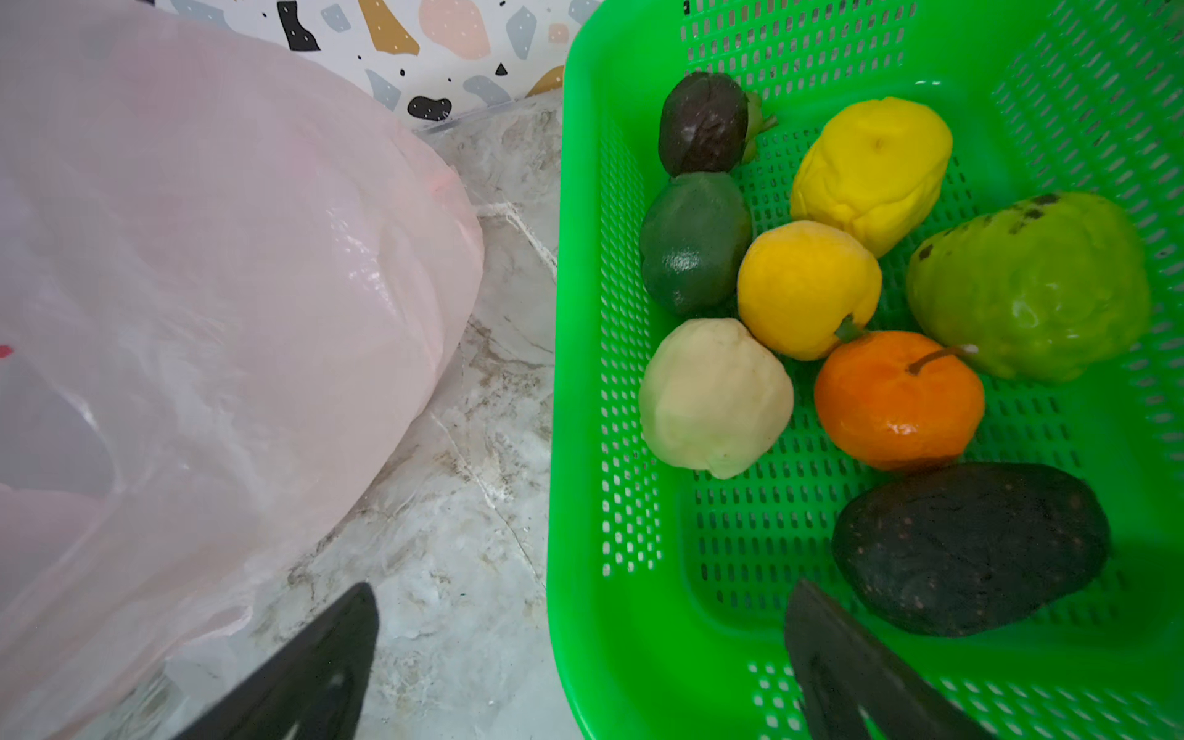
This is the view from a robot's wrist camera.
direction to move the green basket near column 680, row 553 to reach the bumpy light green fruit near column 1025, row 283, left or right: right
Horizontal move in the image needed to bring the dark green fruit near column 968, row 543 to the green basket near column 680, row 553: left.
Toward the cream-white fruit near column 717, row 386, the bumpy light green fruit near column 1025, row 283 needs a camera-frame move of 11 cm left, 4 cm down and 2 cm forward.
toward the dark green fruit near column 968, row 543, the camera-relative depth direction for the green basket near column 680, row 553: closer
